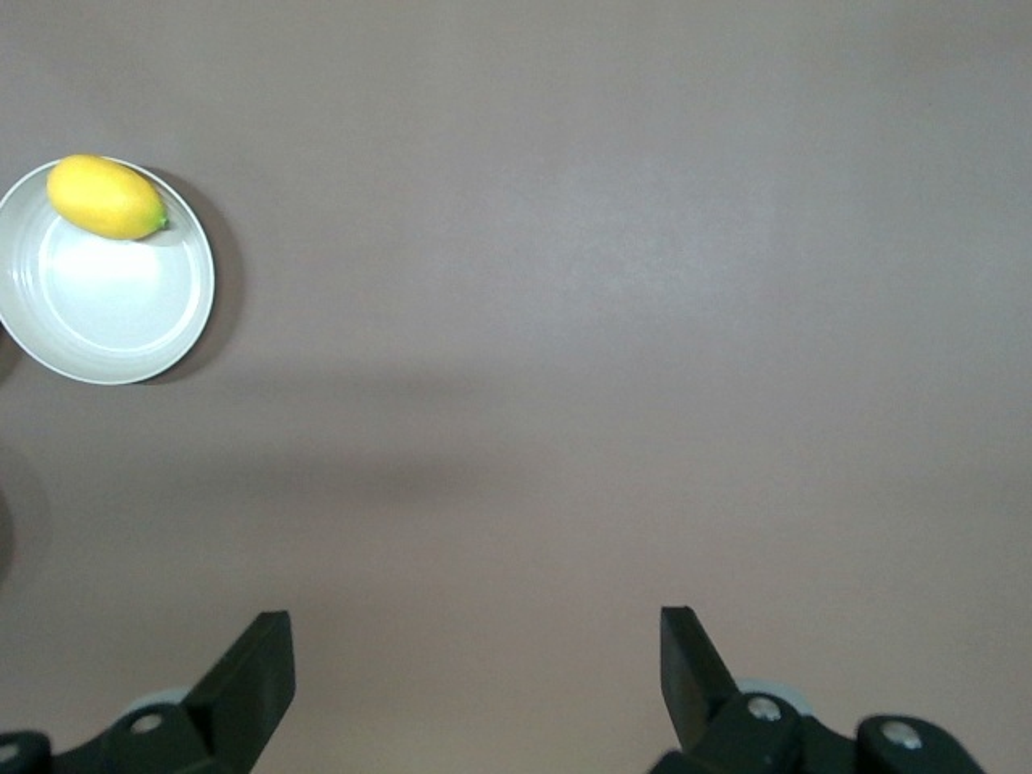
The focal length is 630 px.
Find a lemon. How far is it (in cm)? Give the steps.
Position in the image: (99, 194)
Opposite edges: (93, 231), (122, 165)
Size in pixels = √((122 - 93)² + (231 - 165)²) = 72 px
Real size ≈ 5.9 cm
Distance = focal length × real size / size in pixels = 630 × 5.9 / 72 = 51.6 cm
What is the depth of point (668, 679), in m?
0.143
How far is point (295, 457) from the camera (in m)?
0.592
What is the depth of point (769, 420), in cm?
59.0
